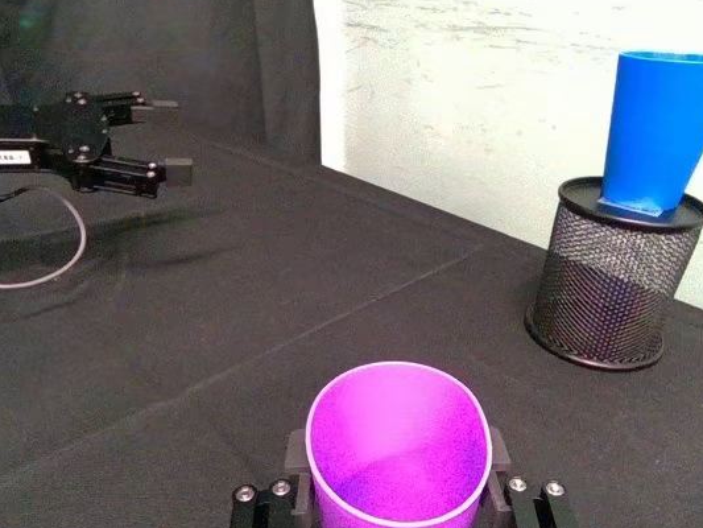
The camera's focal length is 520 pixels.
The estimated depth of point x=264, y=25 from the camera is 34.7 inches.
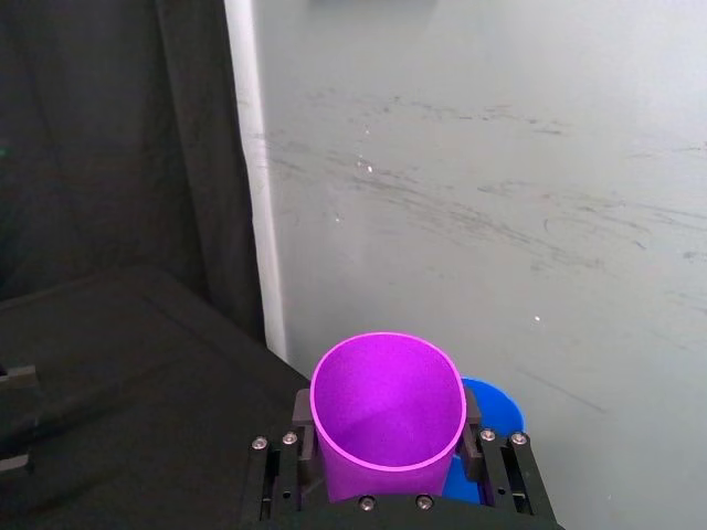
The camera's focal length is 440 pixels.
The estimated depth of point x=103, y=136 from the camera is 27.9 inches.
